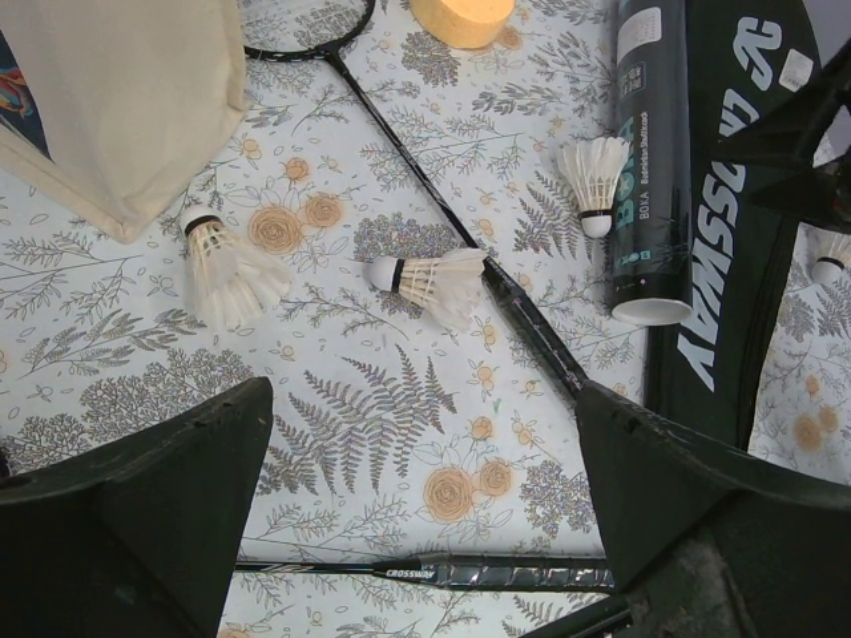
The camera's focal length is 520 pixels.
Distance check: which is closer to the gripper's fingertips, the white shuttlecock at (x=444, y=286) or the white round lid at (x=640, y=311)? the white shuttlecock
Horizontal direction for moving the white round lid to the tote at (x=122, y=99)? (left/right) left
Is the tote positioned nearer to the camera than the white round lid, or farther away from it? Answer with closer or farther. closer
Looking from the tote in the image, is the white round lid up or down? down
